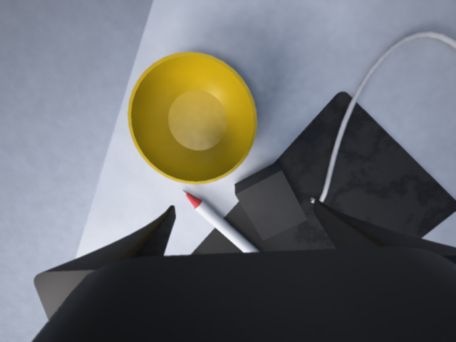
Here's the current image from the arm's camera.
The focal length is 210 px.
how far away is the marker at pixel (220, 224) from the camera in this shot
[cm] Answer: 25
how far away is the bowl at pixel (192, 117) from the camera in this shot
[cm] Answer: 22
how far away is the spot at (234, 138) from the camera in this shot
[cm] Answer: 22
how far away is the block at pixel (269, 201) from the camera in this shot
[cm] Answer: 22
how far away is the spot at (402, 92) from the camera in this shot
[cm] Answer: 21
